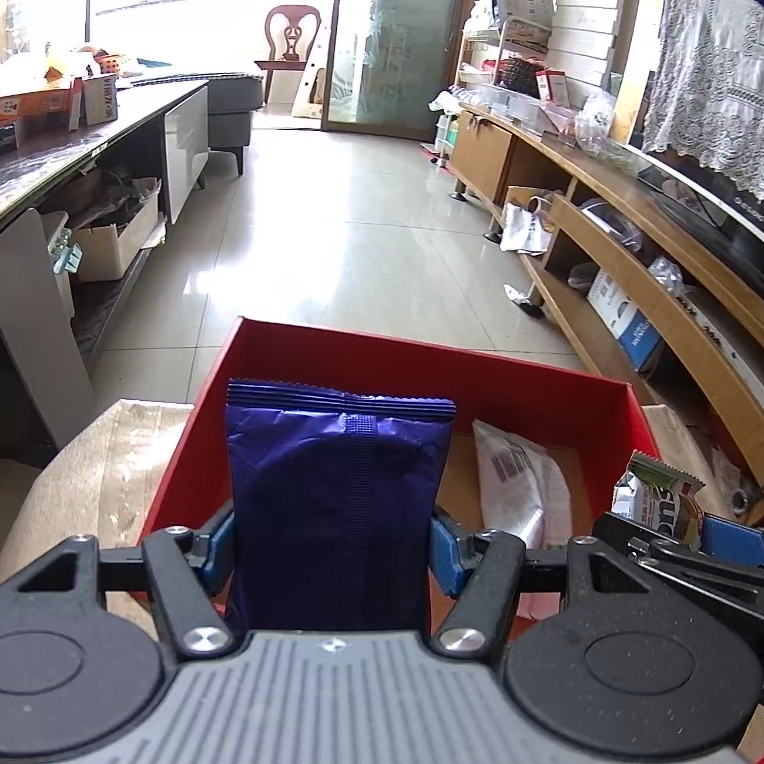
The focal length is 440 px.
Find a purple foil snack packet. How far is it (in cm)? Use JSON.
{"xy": [338, 500], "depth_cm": 12.7}
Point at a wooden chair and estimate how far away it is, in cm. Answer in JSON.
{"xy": [291, 35], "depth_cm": 236.4}
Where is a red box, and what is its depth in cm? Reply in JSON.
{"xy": [505, 376], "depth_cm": 27.0}
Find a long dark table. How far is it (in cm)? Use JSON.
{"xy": [34, 158], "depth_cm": 38.5}
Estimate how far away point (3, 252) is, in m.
0.268
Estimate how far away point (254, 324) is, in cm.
26.7
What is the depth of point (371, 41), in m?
1.787
